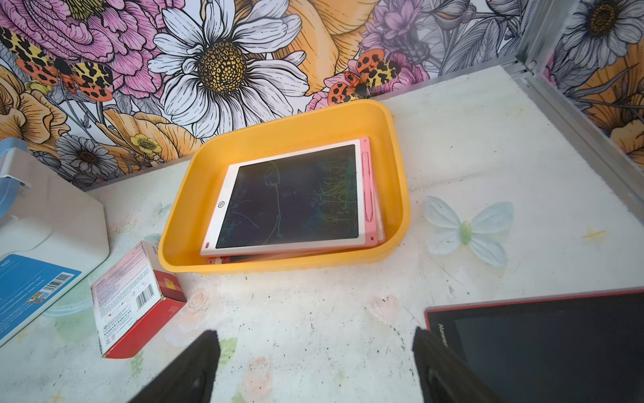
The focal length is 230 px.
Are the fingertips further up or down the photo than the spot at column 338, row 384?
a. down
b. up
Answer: b. up
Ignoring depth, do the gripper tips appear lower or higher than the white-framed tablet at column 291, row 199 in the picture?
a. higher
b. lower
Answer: b. lower
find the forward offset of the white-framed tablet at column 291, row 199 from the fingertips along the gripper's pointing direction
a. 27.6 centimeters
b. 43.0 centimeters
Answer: a. 27.6 centimeters
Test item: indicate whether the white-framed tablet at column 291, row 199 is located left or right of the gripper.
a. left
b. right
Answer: a. left
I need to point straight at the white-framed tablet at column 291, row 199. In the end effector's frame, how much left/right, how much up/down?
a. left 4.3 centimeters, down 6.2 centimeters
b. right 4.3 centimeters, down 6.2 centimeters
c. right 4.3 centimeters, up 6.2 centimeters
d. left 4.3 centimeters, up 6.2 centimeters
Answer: a. left 4.3 centimeters, down 6.2 centimeters
